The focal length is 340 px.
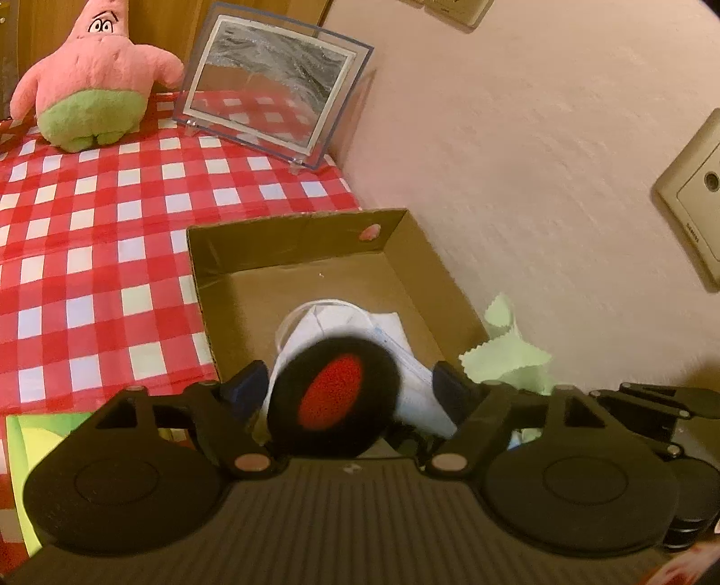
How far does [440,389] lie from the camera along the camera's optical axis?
128mm

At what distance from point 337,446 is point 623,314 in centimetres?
20.6

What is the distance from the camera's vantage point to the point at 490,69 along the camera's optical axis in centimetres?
23.0

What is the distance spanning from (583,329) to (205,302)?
295 millimetres

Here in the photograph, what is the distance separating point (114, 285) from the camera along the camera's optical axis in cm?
23.3

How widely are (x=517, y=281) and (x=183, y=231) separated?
304 millimetres

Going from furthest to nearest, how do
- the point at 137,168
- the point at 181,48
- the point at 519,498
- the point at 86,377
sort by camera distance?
1. the point at 181,48
2. the point at 137,168
3. the point at 86,377
4. the point at 519,498

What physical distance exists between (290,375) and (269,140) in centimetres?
33.6

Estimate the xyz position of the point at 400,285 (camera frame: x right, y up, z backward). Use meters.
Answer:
(0.051, -0.001, -0.346)

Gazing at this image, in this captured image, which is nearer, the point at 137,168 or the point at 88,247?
the point at 88,247

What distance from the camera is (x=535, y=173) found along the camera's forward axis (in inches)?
8.74

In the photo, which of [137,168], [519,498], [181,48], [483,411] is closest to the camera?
[519,498]

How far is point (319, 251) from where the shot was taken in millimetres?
314

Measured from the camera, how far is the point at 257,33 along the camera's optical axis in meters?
0.305

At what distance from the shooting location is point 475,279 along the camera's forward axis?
291mm

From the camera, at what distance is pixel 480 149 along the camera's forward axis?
0.261 metres

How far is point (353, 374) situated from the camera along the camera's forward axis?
0.144 metres

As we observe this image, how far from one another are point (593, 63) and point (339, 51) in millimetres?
273

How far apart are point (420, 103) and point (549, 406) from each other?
1.053 ft

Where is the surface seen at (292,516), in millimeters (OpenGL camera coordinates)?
(-10, -39, -46)

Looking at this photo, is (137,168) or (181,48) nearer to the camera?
(137,168)

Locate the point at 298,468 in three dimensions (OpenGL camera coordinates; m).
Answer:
(-0.010, -0.036, -0.059)
